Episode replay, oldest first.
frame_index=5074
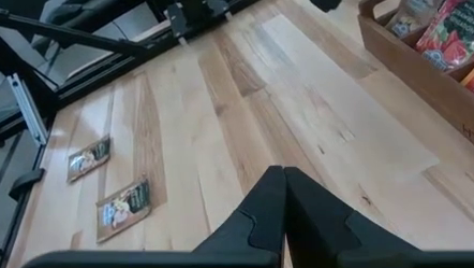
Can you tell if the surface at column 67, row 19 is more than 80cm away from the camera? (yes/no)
Yes.
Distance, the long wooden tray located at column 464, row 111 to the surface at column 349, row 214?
27.3cm.
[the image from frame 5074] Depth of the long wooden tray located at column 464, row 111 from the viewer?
28.4cm.
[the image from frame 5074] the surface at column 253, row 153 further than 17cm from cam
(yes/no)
Yes.
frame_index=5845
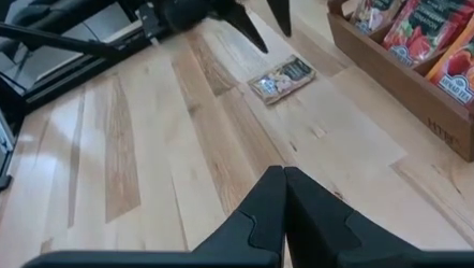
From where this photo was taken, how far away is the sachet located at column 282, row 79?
45.5cm.
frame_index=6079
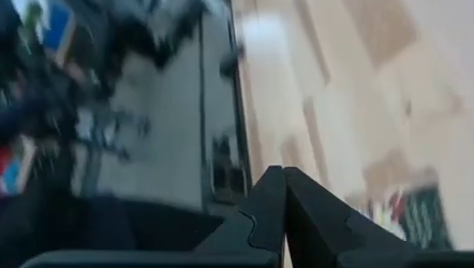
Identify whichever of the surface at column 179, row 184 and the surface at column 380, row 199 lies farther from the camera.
The surface at column 179, row 184.
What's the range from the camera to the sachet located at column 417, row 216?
22.9cm.
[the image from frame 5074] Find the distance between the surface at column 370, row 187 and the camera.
31.1cm.
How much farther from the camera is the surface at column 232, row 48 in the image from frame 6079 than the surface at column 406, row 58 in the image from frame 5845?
20.2cm.
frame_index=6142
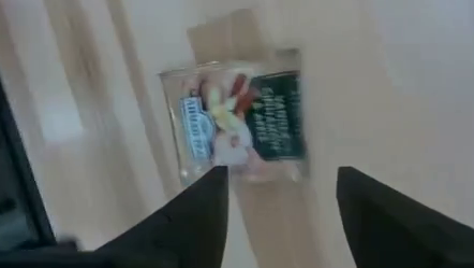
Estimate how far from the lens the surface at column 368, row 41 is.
15.4cm.
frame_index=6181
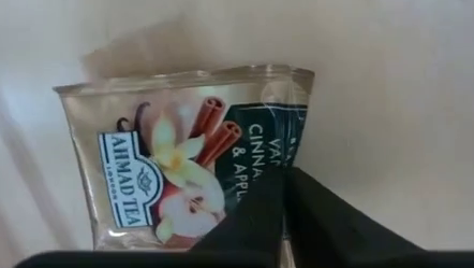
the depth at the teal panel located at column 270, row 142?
9.5cm.
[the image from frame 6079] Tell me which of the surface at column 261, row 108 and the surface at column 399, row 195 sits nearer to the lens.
The surface at column 399, row 195.
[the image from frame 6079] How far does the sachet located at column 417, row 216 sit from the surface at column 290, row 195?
18.2cm.
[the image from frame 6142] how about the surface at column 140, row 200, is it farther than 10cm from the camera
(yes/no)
Yes.
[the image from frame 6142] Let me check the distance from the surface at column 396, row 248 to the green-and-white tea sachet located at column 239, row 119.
11.6cm.
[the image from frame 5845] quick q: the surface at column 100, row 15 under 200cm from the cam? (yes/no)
Yes.
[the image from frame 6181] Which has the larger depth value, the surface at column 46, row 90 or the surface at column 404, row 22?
The surface at column 46, row 90.
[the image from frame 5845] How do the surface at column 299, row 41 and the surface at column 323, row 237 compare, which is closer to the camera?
The surface at column 323, row 237.
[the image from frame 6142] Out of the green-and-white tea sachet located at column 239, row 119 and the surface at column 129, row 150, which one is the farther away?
The surface at column 129, row 150.
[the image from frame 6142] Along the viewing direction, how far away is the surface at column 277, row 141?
17.4cm.
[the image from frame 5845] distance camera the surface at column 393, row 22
36.0cm.
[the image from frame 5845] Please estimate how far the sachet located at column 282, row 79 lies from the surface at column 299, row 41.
8.2cm.
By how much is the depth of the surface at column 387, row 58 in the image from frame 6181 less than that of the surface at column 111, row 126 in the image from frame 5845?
46.1cm.
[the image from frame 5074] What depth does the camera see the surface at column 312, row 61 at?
48.2cm.
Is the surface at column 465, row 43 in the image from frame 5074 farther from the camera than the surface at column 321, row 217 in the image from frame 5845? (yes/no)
Yes.
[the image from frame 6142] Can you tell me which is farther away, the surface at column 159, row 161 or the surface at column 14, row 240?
The surface at column 14, row 240.
